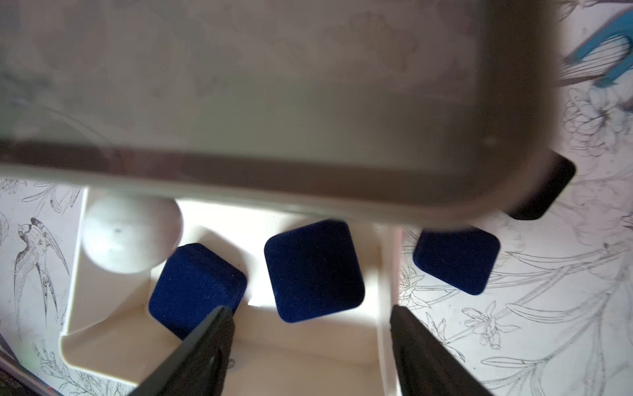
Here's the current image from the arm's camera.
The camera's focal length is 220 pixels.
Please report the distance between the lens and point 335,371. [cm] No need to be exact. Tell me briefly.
Close to 15 cm.
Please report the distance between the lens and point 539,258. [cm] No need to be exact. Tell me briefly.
Close to 20 cm.
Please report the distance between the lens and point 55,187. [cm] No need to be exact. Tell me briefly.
Close to 33 cm.
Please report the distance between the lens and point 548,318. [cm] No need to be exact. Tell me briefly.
Close to 20 cm.
